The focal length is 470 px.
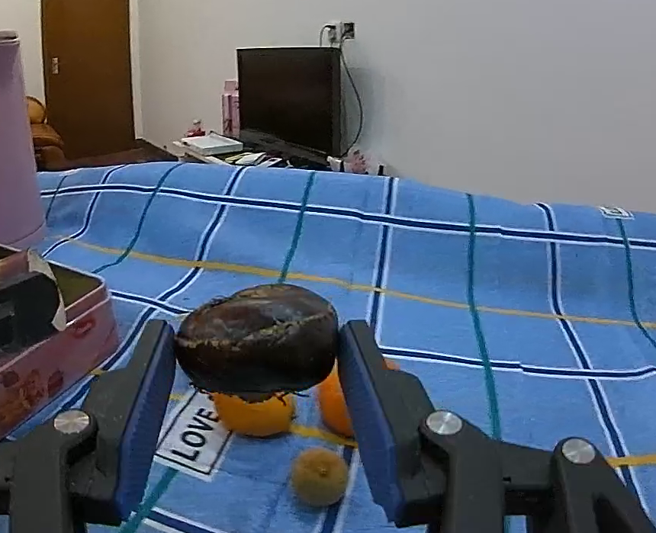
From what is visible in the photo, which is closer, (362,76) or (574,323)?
(574,323)

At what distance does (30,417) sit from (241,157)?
6.753ft

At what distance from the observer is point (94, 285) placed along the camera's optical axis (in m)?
0.279

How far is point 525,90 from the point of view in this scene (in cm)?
128.1

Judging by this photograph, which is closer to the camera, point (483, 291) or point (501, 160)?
point (483, 291)

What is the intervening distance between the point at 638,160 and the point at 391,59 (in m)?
0.996

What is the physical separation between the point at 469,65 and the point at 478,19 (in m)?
0.162

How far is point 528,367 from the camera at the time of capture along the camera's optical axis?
0.937 feet

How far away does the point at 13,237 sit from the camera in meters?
0.394

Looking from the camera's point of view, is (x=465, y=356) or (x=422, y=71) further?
(x=422, y=71)

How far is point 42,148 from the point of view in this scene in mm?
2964

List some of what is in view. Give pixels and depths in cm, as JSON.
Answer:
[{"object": "dark brown wrinkled fruit", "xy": [258, 335], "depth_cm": 10.8}, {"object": "small yellow-brown fruit", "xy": [319, 476], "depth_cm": 18.7}]

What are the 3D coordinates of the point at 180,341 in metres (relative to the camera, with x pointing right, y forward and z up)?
(-0.036, 0.111, -0.019)

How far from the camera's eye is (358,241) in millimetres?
413

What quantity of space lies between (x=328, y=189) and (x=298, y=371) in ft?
1.143

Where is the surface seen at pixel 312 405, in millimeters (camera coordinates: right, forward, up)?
(-7, 254, -78)

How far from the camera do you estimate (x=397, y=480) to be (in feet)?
0.245

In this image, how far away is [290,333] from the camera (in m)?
0.109
